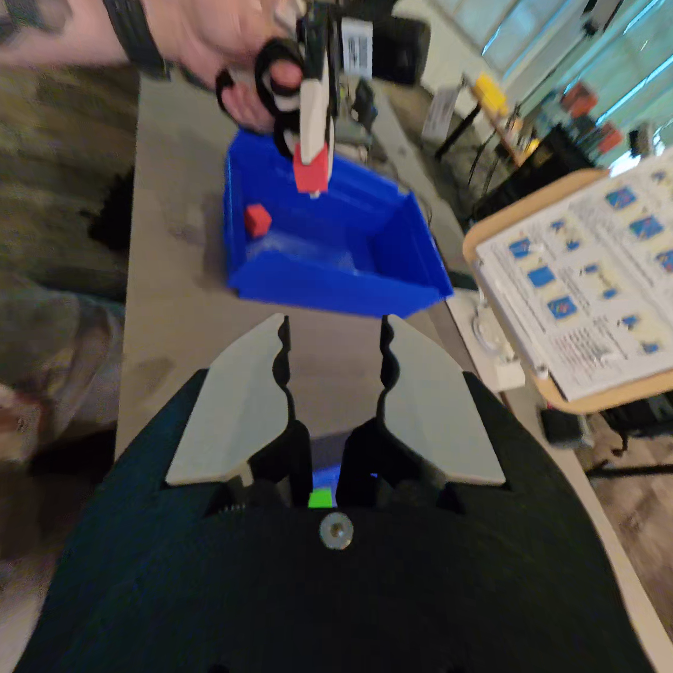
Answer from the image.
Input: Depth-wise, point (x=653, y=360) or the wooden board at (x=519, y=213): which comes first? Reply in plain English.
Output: Point (x=653, y=360) is closest.
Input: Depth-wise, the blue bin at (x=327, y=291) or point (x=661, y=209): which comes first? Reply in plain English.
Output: The blue bin at (x=327, y=291) is closest.
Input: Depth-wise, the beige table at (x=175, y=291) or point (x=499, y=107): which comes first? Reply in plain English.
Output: The beige table at (x=175, y=291) is closest.
